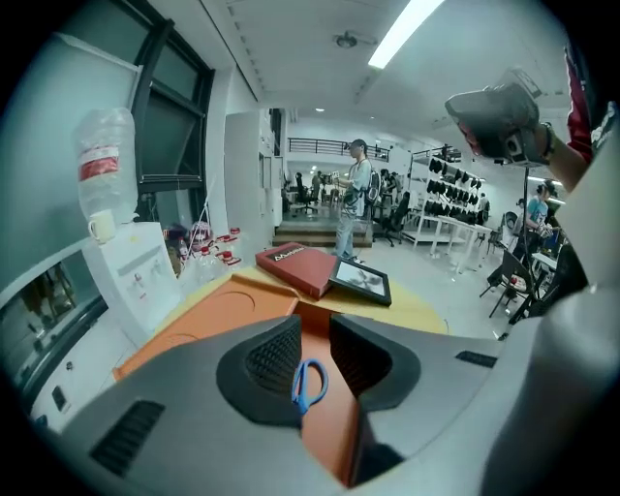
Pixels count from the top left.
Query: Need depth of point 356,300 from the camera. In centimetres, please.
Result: 31.6
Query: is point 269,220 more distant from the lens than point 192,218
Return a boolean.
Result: True
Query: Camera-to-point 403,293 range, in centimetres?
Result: 33.5
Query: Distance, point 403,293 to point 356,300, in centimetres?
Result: 13.9
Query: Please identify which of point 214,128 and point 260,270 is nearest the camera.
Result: point 260,270
